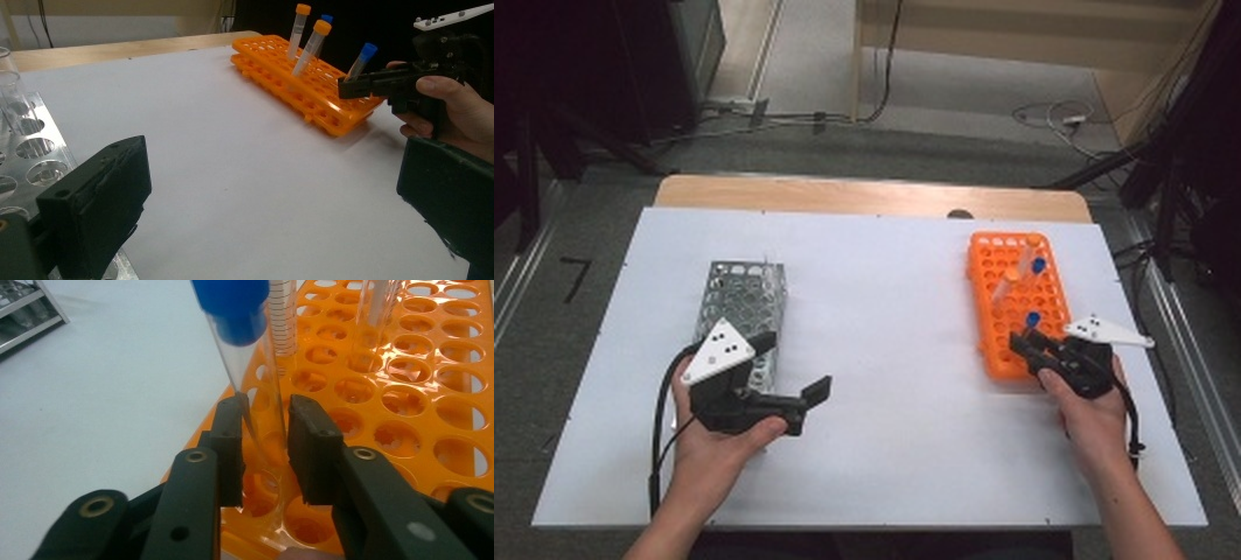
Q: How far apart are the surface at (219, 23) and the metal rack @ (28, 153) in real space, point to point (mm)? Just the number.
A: 1895
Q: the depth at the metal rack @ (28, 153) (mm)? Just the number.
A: 151
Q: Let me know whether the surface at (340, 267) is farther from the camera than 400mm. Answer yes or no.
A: no
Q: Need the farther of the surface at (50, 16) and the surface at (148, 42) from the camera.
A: surface at (50, 16)
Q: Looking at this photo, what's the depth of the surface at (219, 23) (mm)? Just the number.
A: 1840
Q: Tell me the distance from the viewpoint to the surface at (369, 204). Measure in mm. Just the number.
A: 286
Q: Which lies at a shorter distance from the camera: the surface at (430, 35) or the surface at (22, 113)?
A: surface at (22, 113)
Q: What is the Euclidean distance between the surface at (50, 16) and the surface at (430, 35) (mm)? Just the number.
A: 1703
